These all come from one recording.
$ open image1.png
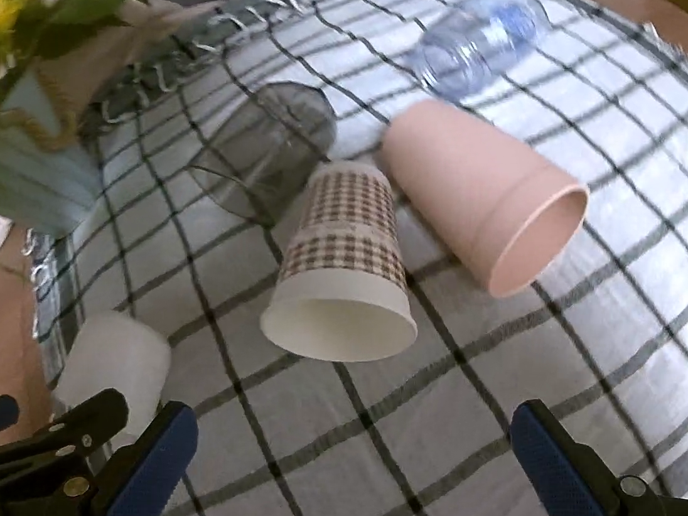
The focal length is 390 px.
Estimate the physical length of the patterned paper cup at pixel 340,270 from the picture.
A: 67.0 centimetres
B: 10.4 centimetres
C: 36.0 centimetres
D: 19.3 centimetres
B
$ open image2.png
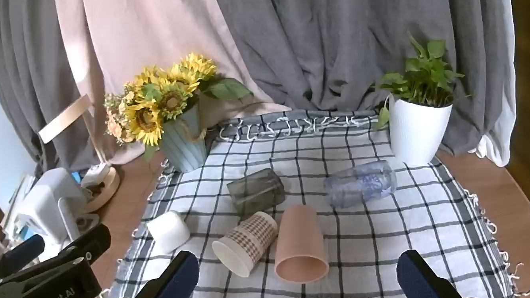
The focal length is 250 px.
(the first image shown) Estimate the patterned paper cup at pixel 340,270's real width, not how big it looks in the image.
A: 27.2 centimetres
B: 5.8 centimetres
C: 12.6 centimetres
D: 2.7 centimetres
B
